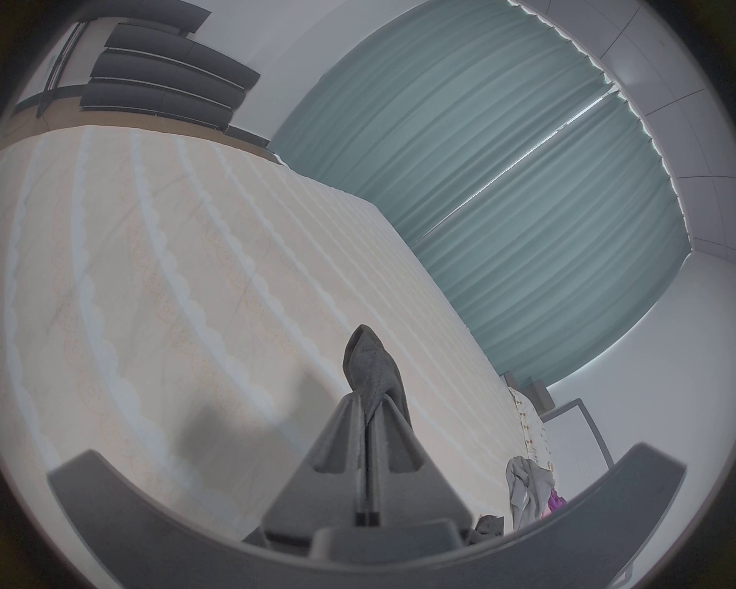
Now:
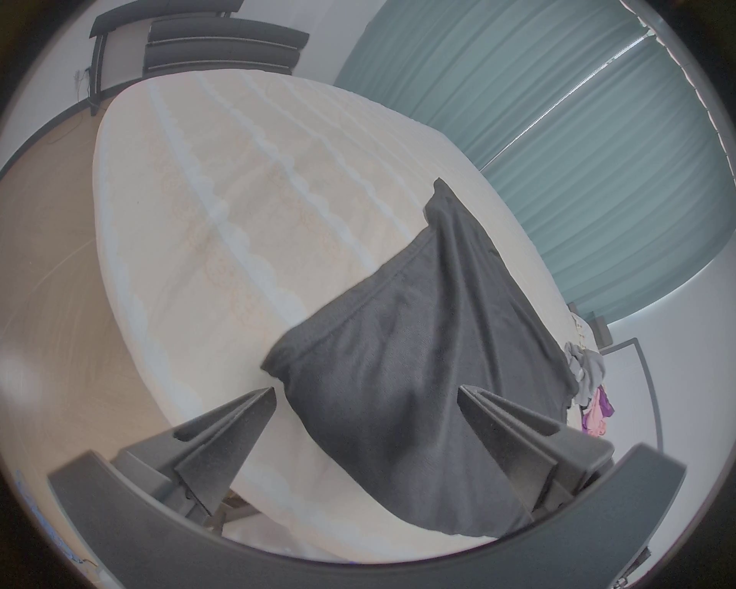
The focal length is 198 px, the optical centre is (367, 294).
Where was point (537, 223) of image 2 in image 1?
[471, 298]
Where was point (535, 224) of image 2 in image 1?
[468, 300]
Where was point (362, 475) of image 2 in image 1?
out of view
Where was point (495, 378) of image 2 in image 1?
out of view
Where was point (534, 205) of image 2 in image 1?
[468, 280]
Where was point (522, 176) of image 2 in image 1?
[456, 251]
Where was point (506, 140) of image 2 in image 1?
[442, 213]
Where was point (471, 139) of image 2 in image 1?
[405, 210]
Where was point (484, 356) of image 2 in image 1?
out of view
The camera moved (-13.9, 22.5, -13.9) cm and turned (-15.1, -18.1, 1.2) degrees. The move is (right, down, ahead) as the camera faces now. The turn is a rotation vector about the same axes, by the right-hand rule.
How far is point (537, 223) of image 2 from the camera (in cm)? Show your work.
Same point in image 1: (471, 298)
Lens distortion: too large to triangulate
Estimated depth ~ 113.8 cm
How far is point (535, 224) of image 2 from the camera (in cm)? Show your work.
Same point in image 1: (468, 300)
Lens distortion: too large to triangulate
Estimated depth ~ 115.5 cm
